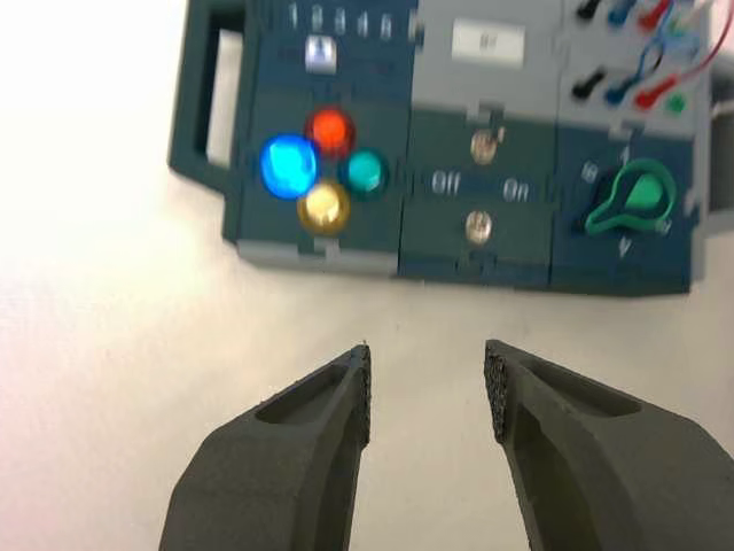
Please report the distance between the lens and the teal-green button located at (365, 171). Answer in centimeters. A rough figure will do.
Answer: 31
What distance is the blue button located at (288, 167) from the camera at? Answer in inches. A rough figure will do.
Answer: 12
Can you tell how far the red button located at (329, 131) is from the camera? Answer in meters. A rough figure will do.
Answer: 0.31
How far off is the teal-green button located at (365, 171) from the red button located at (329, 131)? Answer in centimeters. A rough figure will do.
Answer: 3
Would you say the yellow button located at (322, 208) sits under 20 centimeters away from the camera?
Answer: no
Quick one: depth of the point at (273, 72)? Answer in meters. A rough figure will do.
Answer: 0.32
